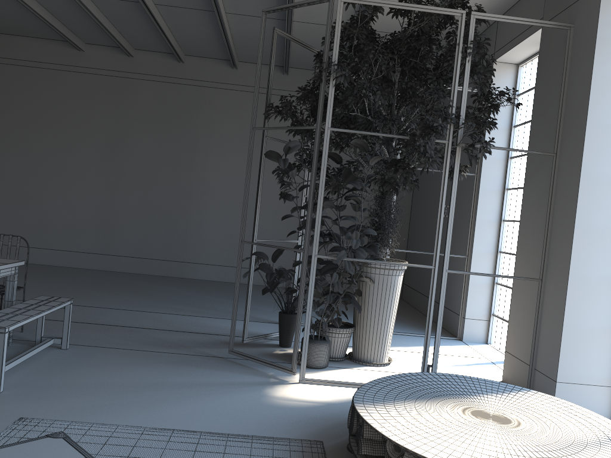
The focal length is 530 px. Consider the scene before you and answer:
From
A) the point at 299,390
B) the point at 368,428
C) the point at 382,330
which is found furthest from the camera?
the point at 382,330

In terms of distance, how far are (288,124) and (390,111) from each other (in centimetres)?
509

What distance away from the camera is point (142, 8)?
798 centimetres

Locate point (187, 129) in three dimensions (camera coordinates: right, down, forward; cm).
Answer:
(-231, -195, 1031)

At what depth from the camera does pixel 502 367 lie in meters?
5.97

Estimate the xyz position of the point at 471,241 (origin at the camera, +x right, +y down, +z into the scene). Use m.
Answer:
(2.25, 0.17, 7.16)

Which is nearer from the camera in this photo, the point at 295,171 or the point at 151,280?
the point at 295,171

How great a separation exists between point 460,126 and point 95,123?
7.84 m

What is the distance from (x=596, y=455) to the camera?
9.20ft

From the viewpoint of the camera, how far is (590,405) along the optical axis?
4422 millimetres

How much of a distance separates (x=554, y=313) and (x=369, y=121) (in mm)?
2351

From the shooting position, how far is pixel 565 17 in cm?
485

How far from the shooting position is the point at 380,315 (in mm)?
5444

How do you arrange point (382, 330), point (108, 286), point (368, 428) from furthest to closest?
1. point (108, 286)
2. point (382, 330)
3. point (368, 428)

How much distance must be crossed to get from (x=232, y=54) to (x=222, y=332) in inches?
217

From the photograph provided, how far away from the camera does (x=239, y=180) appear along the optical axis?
1039cm

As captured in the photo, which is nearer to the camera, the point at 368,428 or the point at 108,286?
the point at 368,428

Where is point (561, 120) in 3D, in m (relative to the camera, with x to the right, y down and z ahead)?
(2.28, -0.96, 4.71)

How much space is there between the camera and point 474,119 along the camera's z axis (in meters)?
5.41

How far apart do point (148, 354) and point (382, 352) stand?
7.70ft

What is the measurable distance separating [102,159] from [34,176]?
4.33 feet

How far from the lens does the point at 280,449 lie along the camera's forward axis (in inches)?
131

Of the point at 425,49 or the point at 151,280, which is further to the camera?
the point at 151,280
